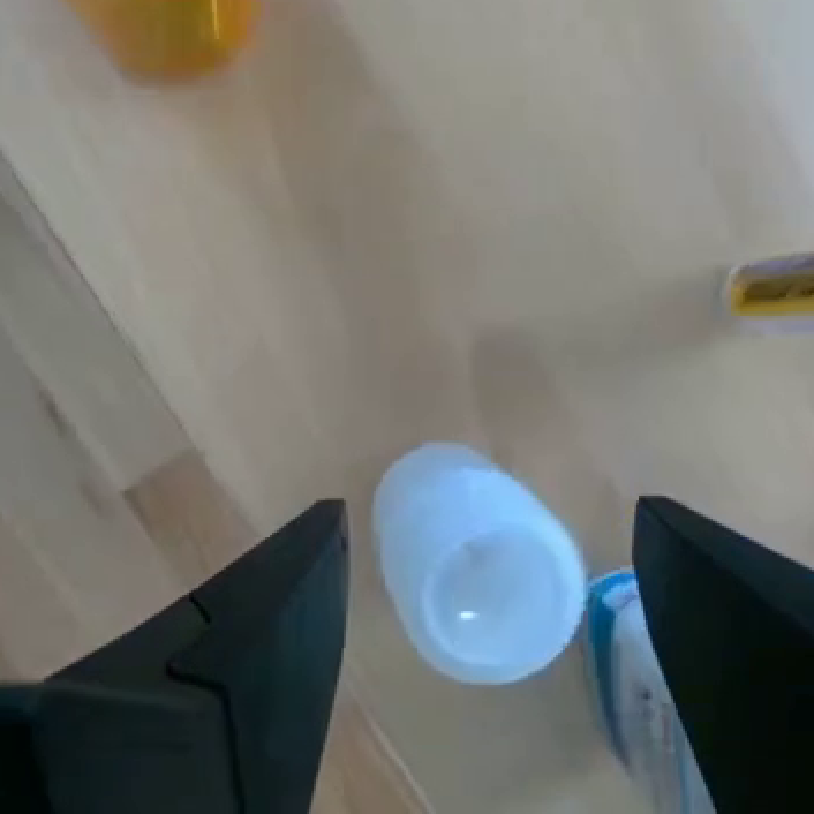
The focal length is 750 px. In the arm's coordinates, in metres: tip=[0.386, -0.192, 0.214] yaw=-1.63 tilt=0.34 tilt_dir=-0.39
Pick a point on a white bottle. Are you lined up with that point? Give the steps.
White bottle: at (473, 559)
Going straight down, the gripper lands at: (492, 515)
Offset right in the image ≈ -0.004 m
Offset up in the image ≈ -0.007 m
Image right, in the arm's axes = (cos(yaw), sin(yaw)) = (cos(-1.63), sin(-1.63)) = (-0.059, -0.998)
Image up, in the arm's axes = (-sin(yaw), cos(yaw)) = (0.998, -0.059)
Move = offset right × image right + offset up × image up = -0.004 × (-0.059, -0.998) + (-0.007) × (0.998, -0.059) = (-0.007, 0.004) m
Goal = tip + move = (0.386, -0.192) + (-0.007, 0.004) = (0.379, -0.188) m
Length of the move = √((-0.007)² + 0.004²) = 0.008 m
Lined up (within 0.02 m)? 0.008 < 0.02, so yes
